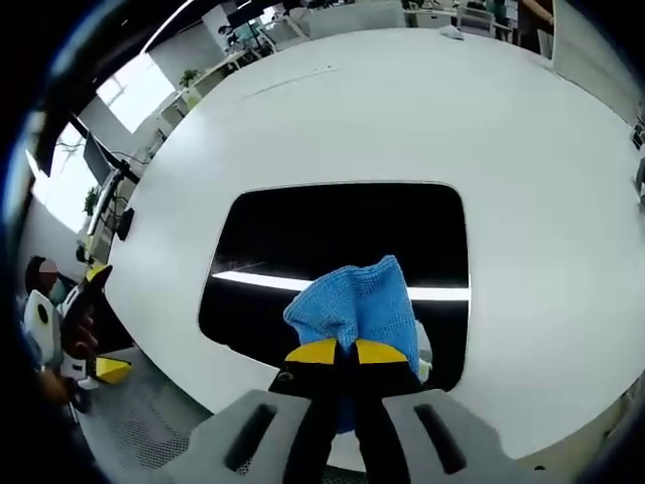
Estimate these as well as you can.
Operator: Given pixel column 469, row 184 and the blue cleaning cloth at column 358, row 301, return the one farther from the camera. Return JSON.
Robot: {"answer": "pixel column 469, row 184"}
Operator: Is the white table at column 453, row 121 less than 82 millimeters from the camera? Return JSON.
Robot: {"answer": false}
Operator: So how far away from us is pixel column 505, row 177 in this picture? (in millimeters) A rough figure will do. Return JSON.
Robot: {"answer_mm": 149}
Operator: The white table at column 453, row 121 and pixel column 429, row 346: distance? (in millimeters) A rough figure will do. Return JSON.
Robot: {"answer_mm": 241}
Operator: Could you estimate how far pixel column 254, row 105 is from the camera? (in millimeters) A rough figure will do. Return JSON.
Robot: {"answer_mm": 350}
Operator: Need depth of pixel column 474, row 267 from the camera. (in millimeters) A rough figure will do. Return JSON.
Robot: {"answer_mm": 131}
